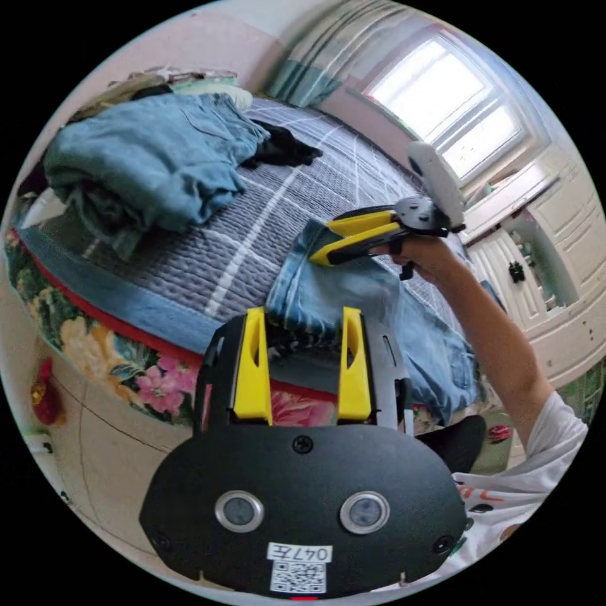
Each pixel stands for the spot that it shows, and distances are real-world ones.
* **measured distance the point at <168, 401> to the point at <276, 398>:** 11 cm.
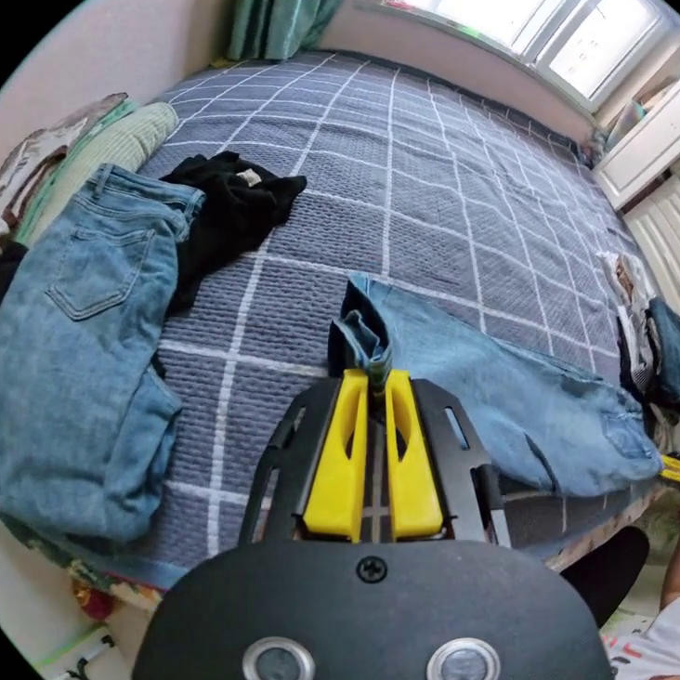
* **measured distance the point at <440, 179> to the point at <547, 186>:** 65 cm.
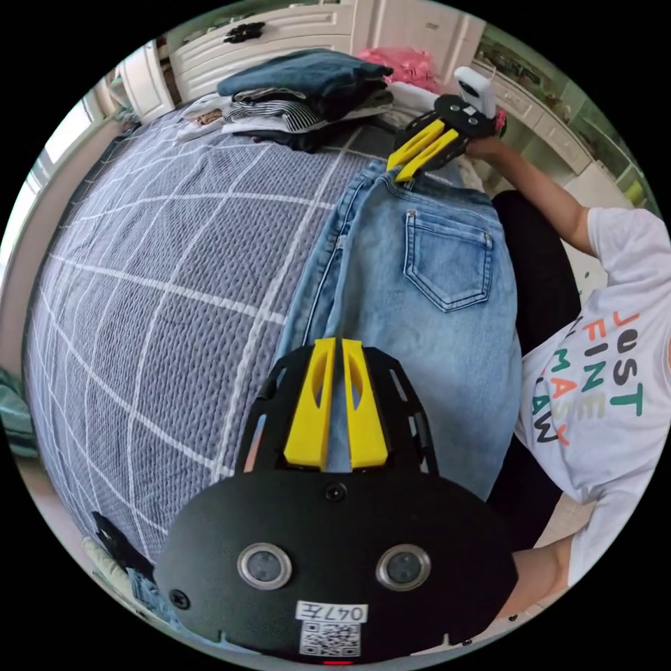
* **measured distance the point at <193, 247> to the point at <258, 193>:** 13 cm.
